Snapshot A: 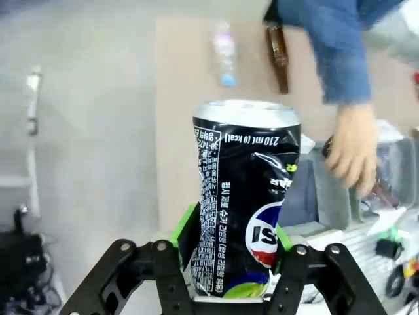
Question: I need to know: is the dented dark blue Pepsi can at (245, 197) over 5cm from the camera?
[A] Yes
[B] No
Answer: [A]

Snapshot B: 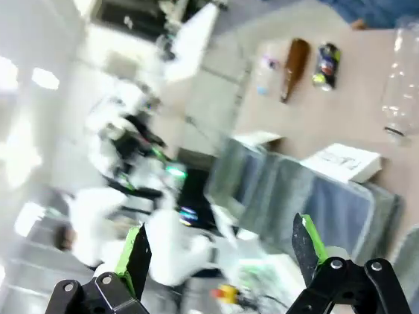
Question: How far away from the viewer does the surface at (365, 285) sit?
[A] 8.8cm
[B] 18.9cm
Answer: [A]

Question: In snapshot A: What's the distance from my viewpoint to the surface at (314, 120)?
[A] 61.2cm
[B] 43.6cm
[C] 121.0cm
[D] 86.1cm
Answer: [A]

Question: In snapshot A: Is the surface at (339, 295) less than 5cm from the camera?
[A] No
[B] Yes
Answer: [A]

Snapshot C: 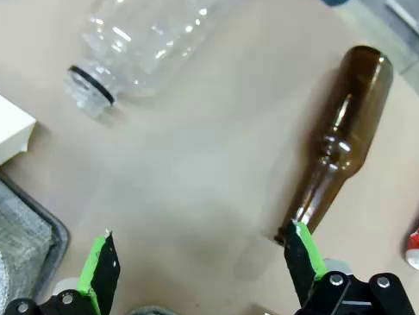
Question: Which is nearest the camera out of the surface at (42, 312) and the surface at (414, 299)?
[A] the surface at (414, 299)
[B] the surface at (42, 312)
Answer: [B]

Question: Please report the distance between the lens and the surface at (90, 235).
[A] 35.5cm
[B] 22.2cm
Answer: [B]

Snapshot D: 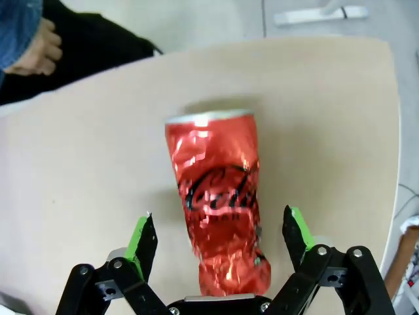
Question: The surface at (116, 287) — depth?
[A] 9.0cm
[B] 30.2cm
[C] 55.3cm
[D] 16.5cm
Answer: [A]

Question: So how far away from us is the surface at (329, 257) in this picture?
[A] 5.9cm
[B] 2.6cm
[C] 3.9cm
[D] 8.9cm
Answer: [D]

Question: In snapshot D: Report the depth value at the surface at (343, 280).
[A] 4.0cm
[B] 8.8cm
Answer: [B]

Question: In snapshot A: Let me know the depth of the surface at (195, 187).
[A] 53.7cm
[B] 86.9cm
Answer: [A]

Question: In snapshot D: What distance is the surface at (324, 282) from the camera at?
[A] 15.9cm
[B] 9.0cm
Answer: [B]

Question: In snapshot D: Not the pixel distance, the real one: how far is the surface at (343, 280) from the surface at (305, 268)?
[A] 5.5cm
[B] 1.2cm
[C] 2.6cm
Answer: [C]

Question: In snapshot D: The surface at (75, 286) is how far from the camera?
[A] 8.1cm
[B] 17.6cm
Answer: [A]

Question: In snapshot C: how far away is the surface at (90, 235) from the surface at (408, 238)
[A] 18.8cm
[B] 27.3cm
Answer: [B]

